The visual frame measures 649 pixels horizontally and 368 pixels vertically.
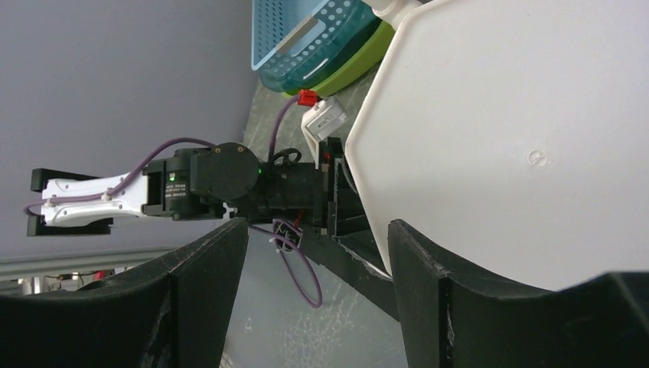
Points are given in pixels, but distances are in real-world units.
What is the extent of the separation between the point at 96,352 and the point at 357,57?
0.505 metres

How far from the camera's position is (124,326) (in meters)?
0.061

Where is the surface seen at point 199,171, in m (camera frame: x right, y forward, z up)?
(-0.129, 0.326, 0.011)

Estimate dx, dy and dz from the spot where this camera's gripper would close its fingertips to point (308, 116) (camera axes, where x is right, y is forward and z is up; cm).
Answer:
(-1.7, 20.3, 8.8)

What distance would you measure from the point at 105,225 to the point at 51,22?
369mm

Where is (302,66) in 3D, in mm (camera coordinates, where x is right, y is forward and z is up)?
(-42, 495, 173)

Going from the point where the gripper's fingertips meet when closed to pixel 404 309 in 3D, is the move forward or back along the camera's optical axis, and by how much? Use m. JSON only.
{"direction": "back", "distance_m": 0.034}

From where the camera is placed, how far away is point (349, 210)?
0.390 metres

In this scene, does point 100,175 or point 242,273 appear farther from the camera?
point 242,273

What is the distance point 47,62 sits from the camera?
574 mm

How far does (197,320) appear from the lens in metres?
0.094

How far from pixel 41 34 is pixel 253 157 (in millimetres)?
526

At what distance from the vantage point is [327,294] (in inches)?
24.17

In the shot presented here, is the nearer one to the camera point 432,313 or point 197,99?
point 432,313

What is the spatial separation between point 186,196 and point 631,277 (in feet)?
1.262

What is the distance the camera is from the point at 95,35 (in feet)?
1.988

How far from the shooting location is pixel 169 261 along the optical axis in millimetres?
93

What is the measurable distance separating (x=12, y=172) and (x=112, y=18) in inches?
13.05

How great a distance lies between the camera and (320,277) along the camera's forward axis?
0.629 metres

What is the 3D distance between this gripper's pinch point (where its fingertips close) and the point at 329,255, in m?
0.475

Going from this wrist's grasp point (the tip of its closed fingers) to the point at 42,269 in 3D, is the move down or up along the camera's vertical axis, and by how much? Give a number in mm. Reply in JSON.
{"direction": "down", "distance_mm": 149}

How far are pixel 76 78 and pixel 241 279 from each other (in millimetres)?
541

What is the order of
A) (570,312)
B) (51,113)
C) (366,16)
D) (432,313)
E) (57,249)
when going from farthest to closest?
(57,249) → (51,113) → (366,16) → (432,313) → (570,312)

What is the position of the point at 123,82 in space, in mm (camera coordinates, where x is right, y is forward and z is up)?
(-414, 658, 200)

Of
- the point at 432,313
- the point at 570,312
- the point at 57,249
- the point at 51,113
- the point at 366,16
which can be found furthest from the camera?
the point at 57,249

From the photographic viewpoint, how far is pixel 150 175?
15.33 inches

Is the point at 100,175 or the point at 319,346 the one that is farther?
the point at 100,175
